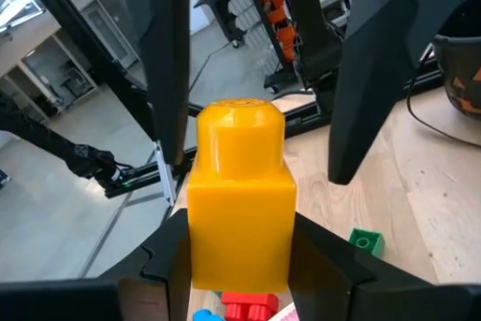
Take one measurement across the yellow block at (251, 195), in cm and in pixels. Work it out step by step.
Real size ≈ 3.1 cm
Endpoints: (187, 195), (295, 195)
Size in pixels = 295 - 187 = 108 px
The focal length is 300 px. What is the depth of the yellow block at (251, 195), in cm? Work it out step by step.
Distance from the camera = focal length * real size / size in pixels = 300 * 3.1 / 108 = 8.6 cm
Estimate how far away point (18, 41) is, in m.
4.844
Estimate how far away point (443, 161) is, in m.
0.387
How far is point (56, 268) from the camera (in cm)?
244.9
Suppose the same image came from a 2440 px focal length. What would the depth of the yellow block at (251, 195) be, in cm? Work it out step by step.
Distance from the camera = focal length * real size / size in pixels = 2440 * 3.1 / 108 = 70.0 cm
